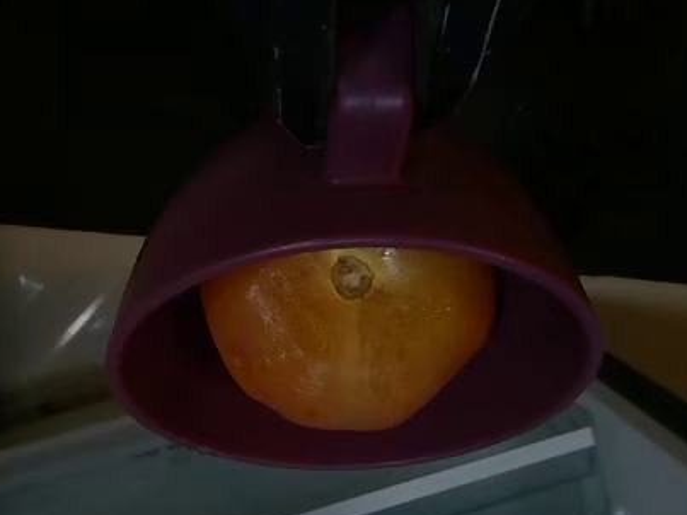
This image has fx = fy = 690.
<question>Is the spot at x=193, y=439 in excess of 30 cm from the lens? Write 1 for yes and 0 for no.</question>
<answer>0</answer>
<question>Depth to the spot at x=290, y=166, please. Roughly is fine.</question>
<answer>approximately 10 cm</answer>
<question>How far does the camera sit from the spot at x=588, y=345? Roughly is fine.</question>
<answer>approximately 13 cm</answer>
